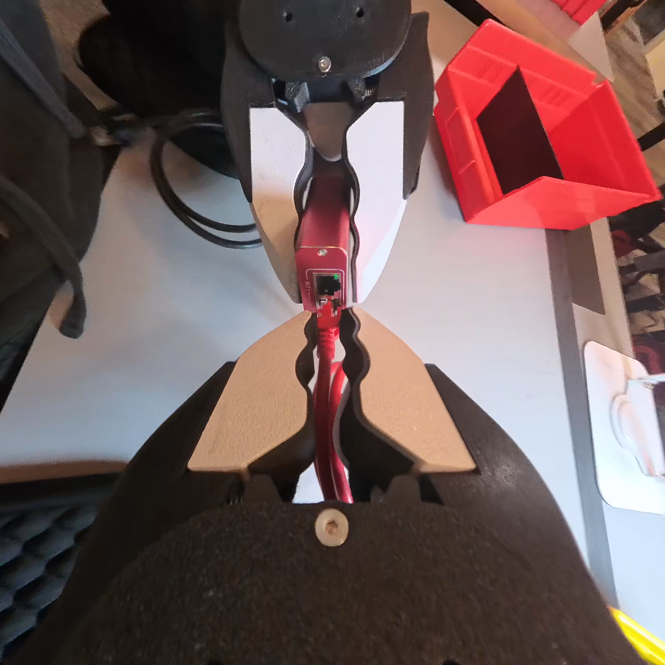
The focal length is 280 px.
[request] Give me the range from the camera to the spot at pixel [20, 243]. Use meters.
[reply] ~0.160 m
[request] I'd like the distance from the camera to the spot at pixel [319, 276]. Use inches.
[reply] ~5.0 in
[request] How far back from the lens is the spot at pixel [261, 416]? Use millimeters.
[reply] ~75 mm
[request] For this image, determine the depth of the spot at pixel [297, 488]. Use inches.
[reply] ~8.9 in
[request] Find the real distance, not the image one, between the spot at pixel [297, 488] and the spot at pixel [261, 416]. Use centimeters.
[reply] ~18.4 cm
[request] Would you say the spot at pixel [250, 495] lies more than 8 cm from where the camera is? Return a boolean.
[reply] False
